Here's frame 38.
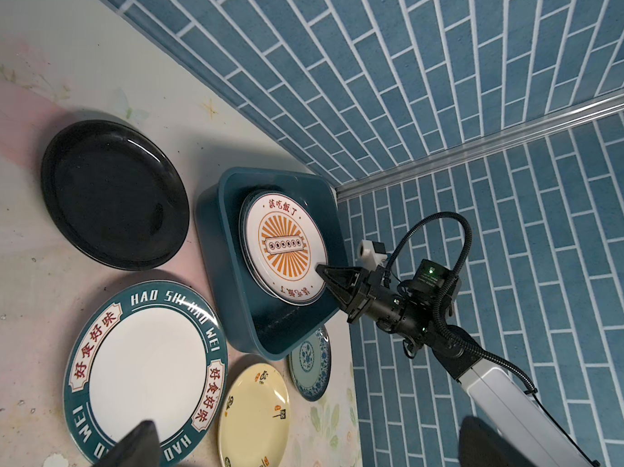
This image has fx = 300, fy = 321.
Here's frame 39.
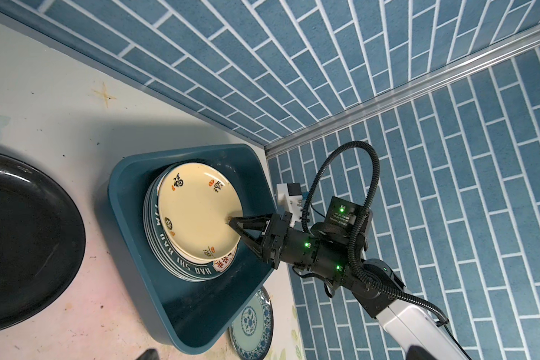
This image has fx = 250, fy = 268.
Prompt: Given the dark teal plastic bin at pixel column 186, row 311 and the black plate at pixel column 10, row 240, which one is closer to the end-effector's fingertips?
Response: the black plate

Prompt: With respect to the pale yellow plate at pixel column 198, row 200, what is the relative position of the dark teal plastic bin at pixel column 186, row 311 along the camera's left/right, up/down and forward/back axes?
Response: left 1.1 cm; down 16.3 cm; back 2.3 cm

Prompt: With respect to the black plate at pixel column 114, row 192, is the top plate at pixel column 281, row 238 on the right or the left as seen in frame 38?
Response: right

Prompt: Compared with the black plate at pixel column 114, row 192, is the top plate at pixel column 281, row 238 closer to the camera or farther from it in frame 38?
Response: farther

